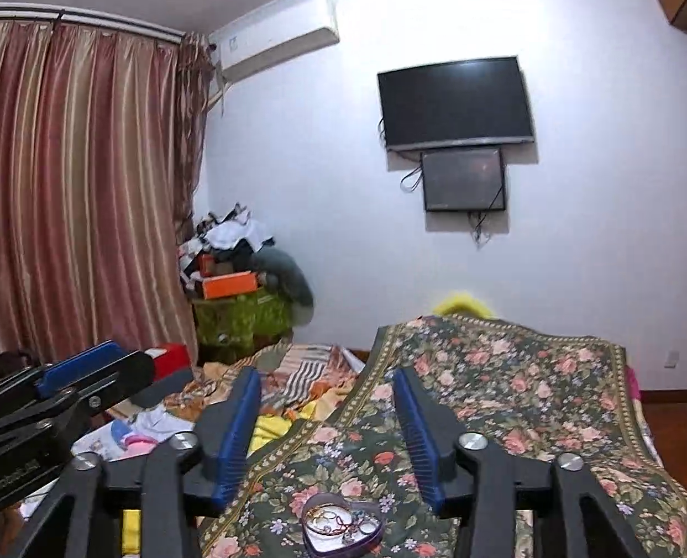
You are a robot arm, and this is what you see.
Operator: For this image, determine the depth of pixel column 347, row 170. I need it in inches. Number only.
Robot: 71.0
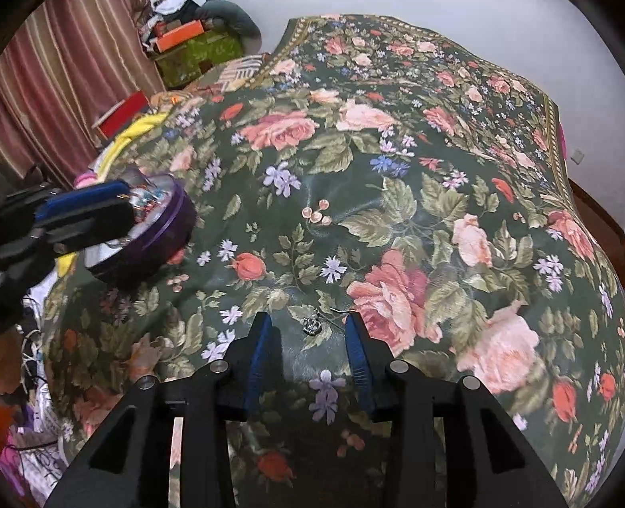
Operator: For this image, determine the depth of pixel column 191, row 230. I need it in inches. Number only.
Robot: 6.8
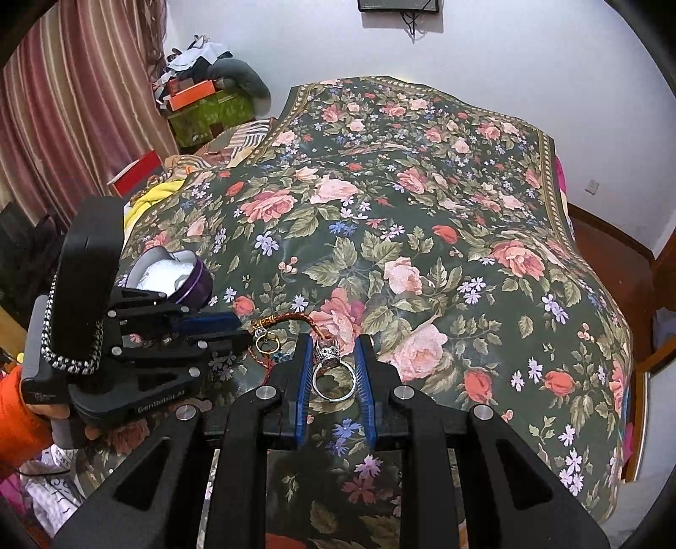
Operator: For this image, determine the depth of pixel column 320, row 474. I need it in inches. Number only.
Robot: 4.2
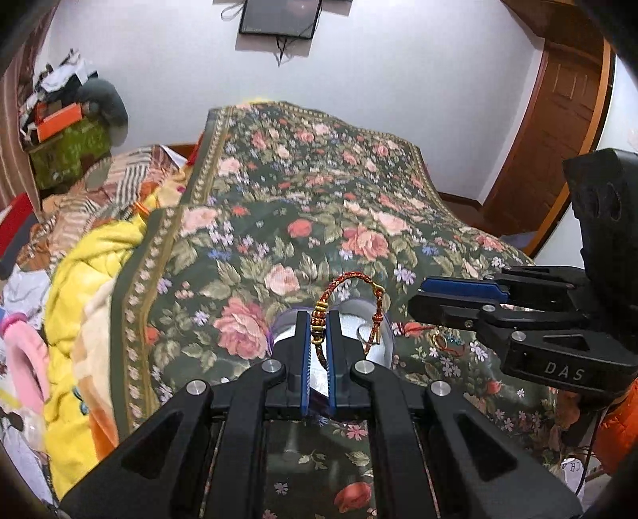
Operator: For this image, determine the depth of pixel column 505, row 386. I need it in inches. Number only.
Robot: 7.4
